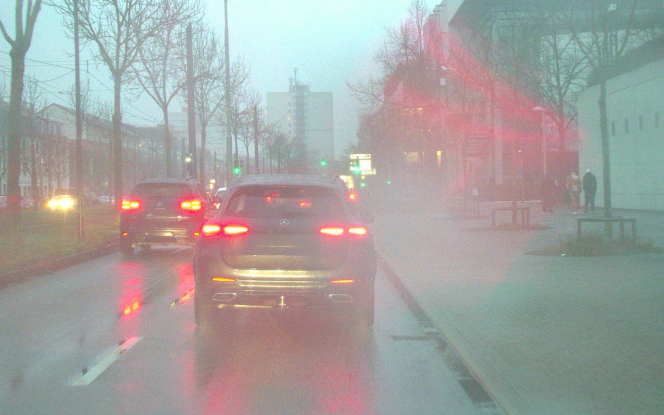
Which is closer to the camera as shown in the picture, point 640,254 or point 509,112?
point 640,254

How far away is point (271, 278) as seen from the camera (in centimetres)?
1234

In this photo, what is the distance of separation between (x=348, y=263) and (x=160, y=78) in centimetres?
3950

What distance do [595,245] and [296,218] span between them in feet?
42.1

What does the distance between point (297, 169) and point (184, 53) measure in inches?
1581

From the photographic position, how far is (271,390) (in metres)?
12.2

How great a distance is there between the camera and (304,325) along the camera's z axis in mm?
12345

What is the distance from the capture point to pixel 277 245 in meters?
12.4

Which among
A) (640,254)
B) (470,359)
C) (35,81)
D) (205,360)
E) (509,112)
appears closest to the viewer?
(470,359)

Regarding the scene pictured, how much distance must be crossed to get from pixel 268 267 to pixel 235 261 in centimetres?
33

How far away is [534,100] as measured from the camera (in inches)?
1505

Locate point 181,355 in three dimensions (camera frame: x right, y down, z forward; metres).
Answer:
(-1.42, 1.39, 12.27)

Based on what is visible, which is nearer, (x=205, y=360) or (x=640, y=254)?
(x=205, y=360)

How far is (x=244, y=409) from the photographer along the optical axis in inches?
481

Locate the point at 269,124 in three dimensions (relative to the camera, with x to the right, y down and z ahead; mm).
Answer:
(-595, -785, 12349)

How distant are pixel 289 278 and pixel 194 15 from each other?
88.4ft

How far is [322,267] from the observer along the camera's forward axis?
12422 millimetres

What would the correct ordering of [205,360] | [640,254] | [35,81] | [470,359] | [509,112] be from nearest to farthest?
1. [470,359]
2. [205,360]
3. [640,254]
4. [35,81]
5. [509,112]

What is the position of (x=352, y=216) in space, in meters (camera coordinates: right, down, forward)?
(0.19, 0.08, 12.37)

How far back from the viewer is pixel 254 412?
1223cm

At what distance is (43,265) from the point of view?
71.4 feet

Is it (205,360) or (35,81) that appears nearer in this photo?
(205,360)

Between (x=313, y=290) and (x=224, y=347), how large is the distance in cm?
100
